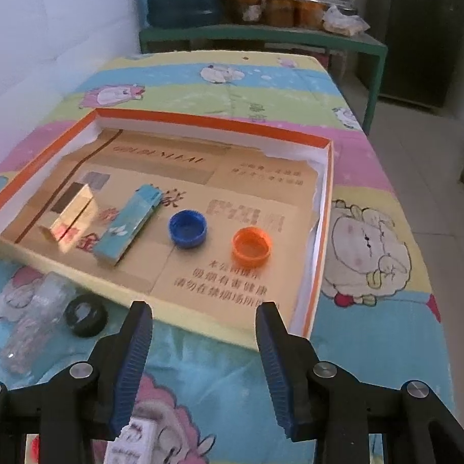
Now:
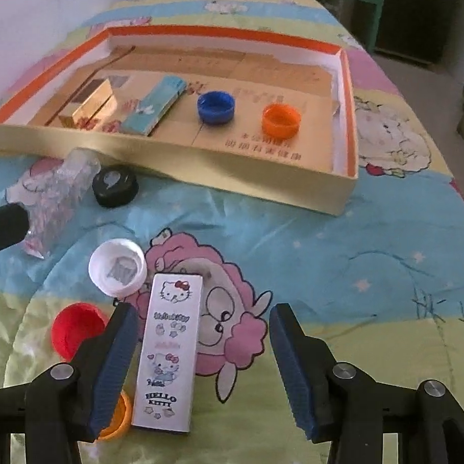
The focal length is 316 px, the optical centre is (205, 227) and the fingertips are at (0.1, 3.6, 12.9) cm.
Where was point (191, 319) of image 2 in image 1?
[142, 456]
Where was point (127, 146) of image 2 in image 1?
[97, 279]
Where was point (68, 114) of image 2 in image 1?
[47, 225]
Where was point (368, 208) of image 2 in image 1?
[328, 350]
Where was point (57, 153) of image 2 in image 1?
[37, 268]
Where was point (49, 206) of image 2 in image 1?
[27, 336]
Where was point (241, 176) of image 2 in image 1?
[203, 317]
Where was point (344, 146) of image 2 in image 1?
[312, 280]
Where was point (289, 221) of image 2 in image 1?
[243, 367]
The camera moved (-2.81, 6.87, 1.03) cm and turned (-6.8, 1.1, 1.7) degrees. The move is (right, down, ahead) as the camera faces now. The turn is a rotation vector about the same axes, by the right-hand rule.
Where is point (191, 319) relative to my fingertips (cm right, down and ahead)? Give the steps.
Same point in image 1: (142, 456)
Lens distortion: too large to triangulate
Depth: about 14.1 cm
Right of the camera = (x - centre x) * depth / focal length = (191 - 205) * 14.1 / 316 = -0.6 cm
Down from the camera = (y - centre y) * depth / focal length = (319 - 227) * 14.1 / 316 = 4.1 cm
From the fingertips = (right, down, depth) - fingertips = (-0.6, 4.1, 14.1) - (0.1, 3.6, 12.9) = (-0.7, 0.5, 1.2) cm
Would the fingertips close on that exact spot? maybe
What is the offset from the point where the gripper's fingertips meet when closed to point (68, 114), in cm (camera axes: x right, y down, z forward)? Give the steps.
Same point in image 1: (47, 225)
Lens distortion: too large to triangulate
Depth: about 23.6 cm
Right of the camera: about -11.5 cm
Down from the camera: about -9.6 cm
From the fingertips = (right, down, depth) - fingertips = (-11.5, -9.6, 23.6) - (0.1, 3.6, 12.9) = (-11.6, -13.2, 10.7) cm
Would the fingertips close on that exact spot? no
